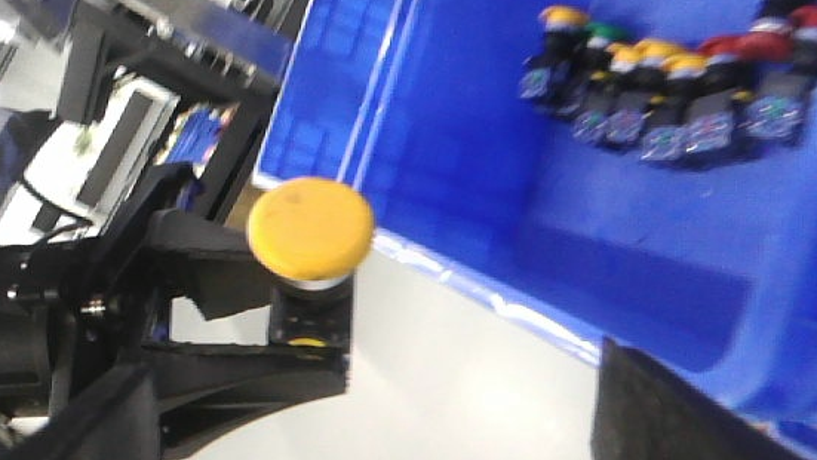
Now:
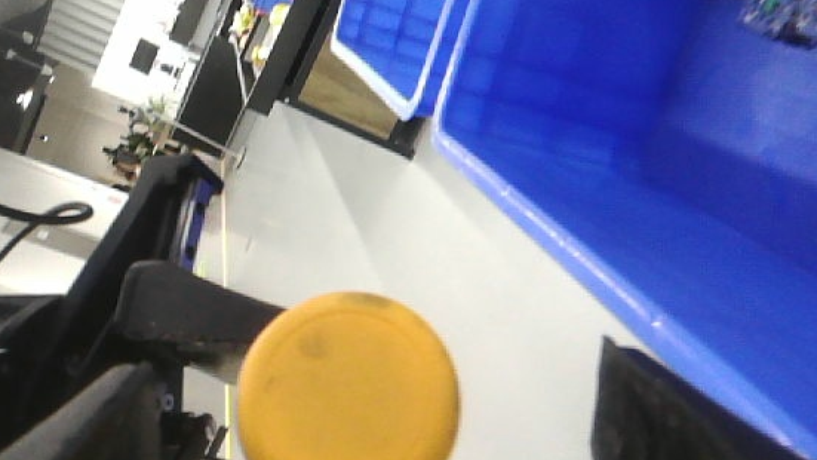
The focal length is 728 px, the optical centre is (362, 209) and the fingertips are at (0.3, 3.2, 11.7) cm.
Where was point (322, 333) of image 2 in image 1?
[298, 192]
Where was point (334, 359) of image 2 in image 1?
[305, 203]
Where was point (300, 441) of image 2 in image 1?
[288, 238]
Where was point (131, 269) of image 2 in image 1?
[154, 214]
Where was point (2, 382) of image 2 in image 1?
[73, 267]
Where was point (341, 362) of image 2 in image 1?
[309, 204]
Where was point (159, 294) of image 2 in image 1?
[175, 226]
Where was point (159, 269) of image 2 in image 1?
[170, 212]
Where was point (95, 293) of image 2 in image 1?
[120, 234]
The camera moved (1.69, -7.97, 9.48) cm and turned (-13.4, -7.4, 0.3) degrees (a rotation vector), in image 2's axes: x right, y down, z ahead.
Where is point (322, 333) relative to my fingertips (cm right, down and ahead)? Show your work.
In image 1: (298, 192)
Lens distortion: small
Corrected for the turn = (298, 192) rotated by (13.4, 7.4, -0.3) degrees = (392, 18)
Disparity in y = 18 - 333 = -315 px
Pixels from centre = 18 - 209 = -191 px
Depth = (focal length * move down - pixels from centre * move ahead) / disparity = (728 * (-7.97) - (-191) * 9.48) / (-315) = (-5802.16 - (-1810.68)) / (-315) = -3991.48 / (-315) = 12.7 cm
Right of the camera = (x - centre x) * depth / focal length = (322 - 362) * 12.7 / 728 = -0.7 cm
Down from the camera = (y - centre y) * depth / focal length = (333 - 209) * 12.7 / 728 = 2.2 cm
Offset = (right, down, depth) - fingertips = (-0.7, 2.2, 12.7) - (0.3, 3.2, 11.7) = (-1.0, -1.0, 1.0) cm
Between the fingers? maybe
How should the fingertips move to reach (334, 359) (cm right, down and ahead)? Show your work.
In image 1: (305, 203)
Lens distortion: small
Corrected for the turn = (305, 203) rotated by (13.4, 7.4, -0.3) degrees = (399, 29)
Disparity in y = 29 - 359 = -330 px
Pixels from centre = 29 - 209 = -180 px
Depth = (focal length * move down - pixels from centre * move ahead) / disparity = (728 * (-7.97) - (-180) * 9.48) / (-330) = (-5802.16 - (-1706.4)) / (-330) = -4095.76 / (-330) = 12.4 cm
Right of the camera = (x - centre x) * depth / focal length = (334 - 362) * 12.4 / 728 = -0.5 cm
Down from the camera = (y - centre y) * depth / focal length = (359 - 209) * 12.4 / 728 = 2.6 cm
Offset = (right, down, depth) - fingertips = (-0.5, 2.6, 12.4) - (0.3, 3.2, 11.7) = (-0.8, -0.6, 0.7) cm
Between the fingers? maybe
